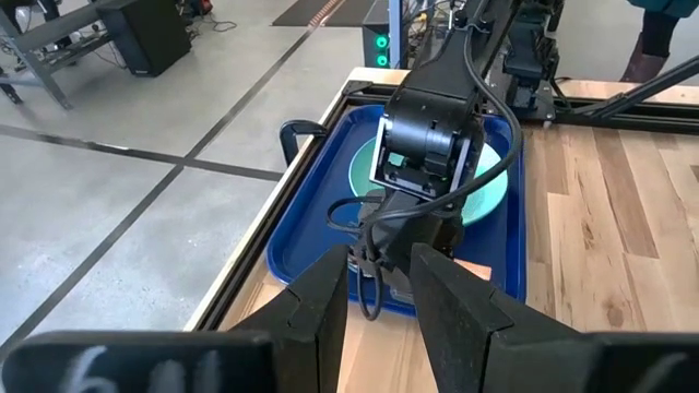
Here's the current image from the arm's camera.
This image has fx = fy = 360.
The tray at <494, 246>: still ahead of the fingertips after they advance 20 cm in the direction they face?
yes

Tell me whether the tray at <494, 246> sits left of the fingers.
no

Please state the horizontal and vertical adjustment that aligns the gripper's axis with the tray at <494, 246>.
right: 19.4 cm, down: 18.1 cm

